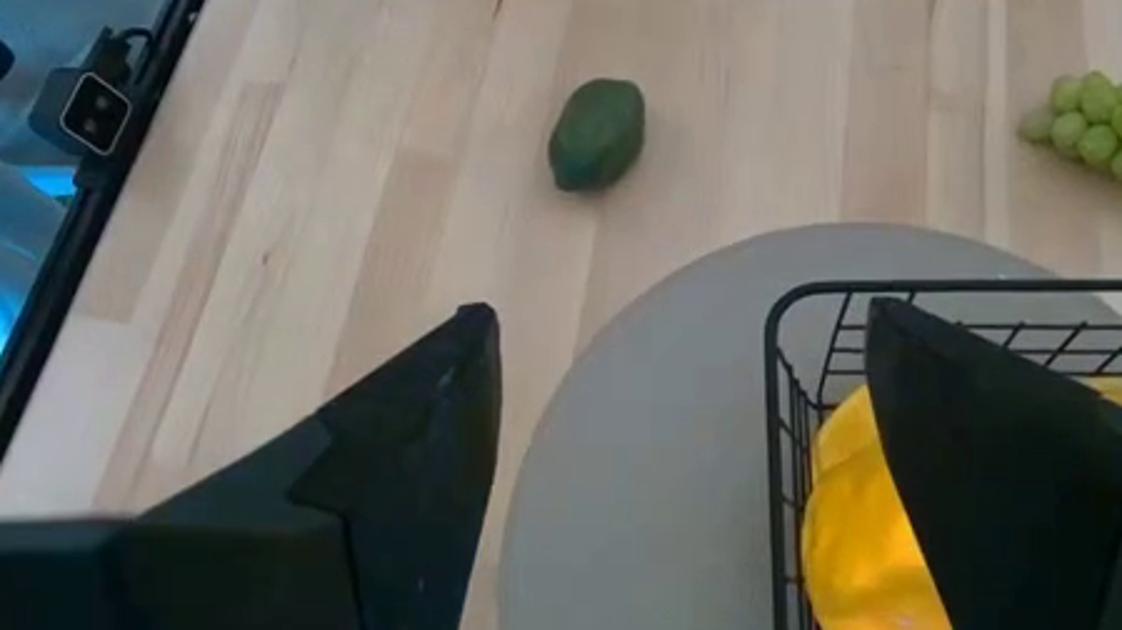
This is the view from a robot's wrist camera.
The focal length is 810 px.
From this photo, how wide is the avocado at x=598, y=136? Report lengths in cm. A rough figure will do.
5 centimeters or so.
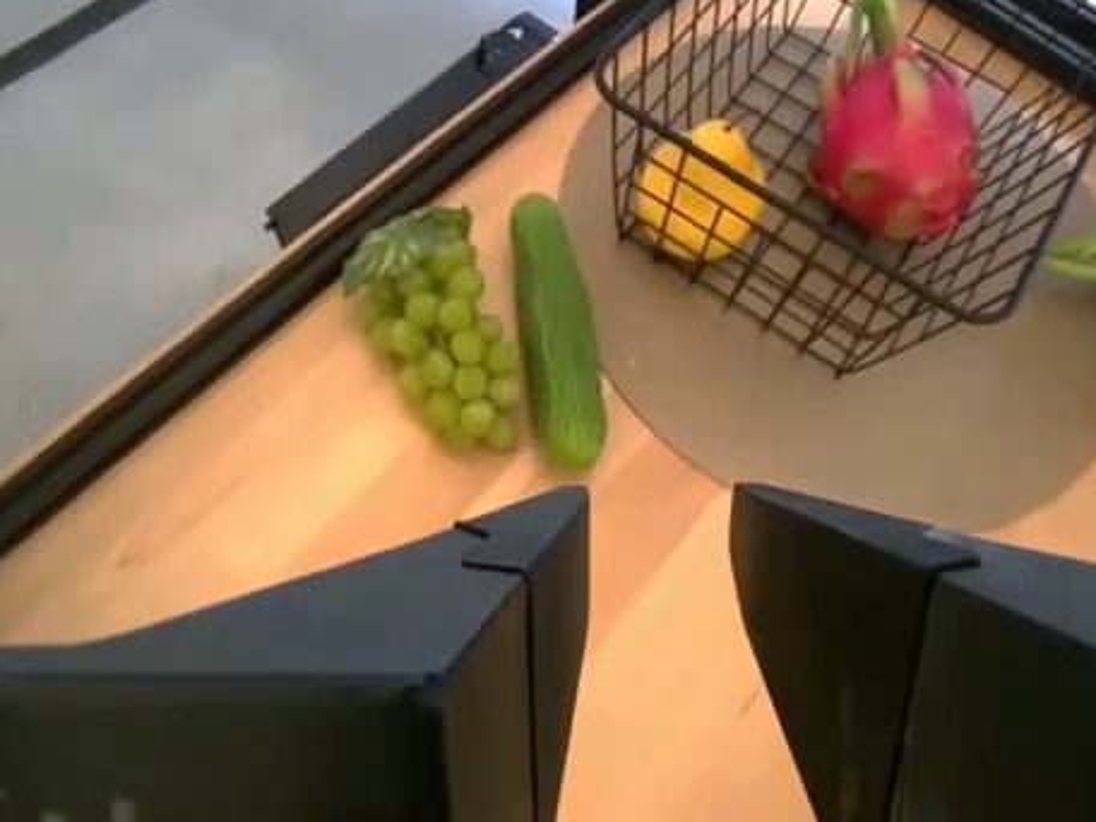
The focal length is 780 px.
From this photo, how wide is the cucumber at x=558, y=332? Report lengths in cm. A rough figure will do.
4 centimeters or so.
